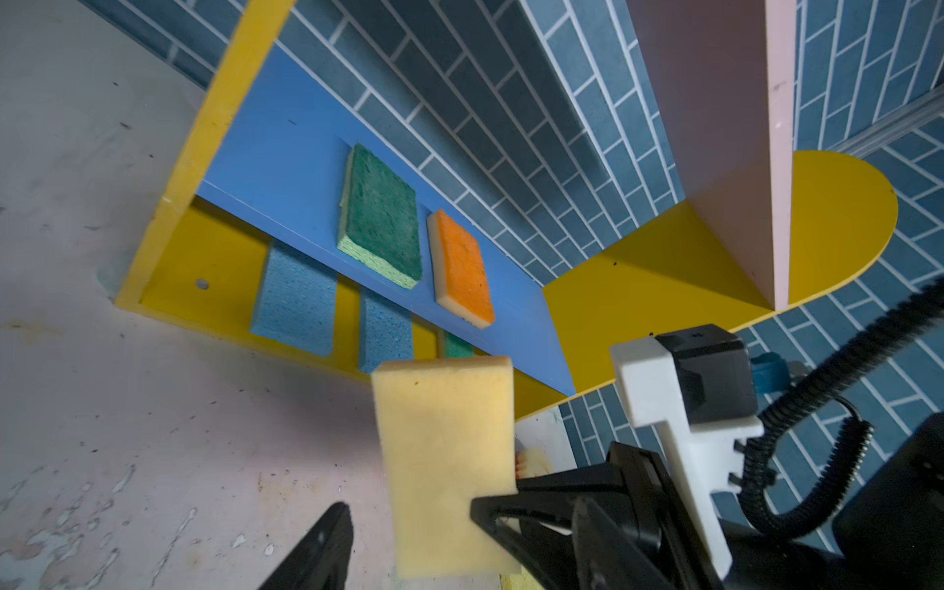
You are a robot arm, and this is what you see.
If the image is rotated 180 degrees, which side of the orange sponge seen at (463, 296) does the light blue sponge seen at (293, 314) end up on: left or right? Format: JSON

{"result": "right"}

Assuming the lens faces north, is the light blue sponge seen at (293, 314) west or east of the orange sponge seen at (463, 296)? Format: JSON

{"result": "west"}

